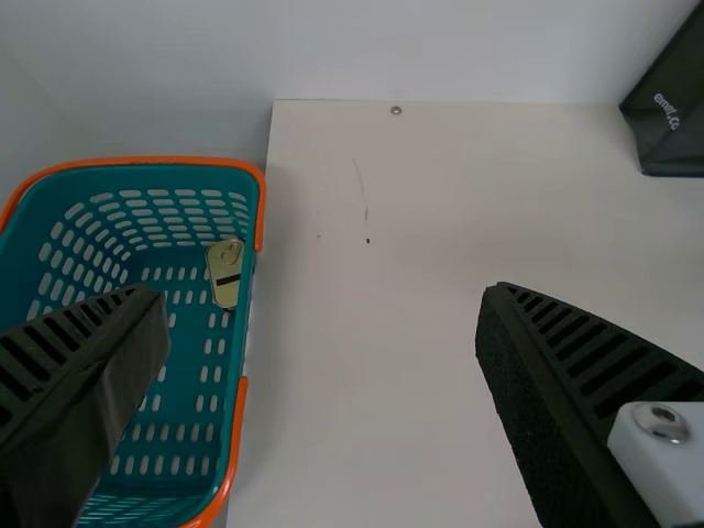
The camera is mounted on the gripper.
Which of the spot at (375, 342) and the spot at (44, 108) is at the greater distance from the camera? The spot at (44, 108) sits farther back.
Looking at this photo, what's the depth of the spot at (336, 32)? Maybe 51.1 centimetres.
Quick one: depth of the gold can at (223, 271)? The gold can at (223, 271) sits about 58.6 centimetres away.
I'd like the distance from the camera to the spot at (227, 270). Its depth is about 58.7 centimetres.
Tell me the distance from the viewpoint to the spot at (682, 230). That's 51.5 centimetres.
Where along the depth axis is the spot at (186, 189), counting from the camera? Maybe 53.3 centimetres.
